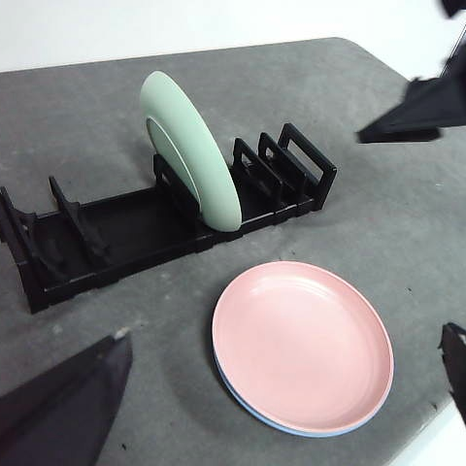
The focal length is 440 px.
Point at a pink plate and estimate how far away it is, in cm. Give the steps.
Pixel: (303, 349)
Opposite edges: (234, 280), (371, 417)
Span in the image = sqrt((371 - 234)^2 + (417 - 280)^2) = 194 px
Real span ≈ 20.0 cm
Distance from the camera = focal length * real span / span in the image = 440 * 20.0 / 194 = 45.4 cm
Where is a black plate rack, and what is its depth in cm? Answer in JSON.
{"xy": [72, 249], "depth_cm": 50.5}
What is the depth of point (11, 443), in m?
0.077
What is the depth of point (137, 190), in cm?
57.7
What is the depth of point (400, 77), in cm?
108.8
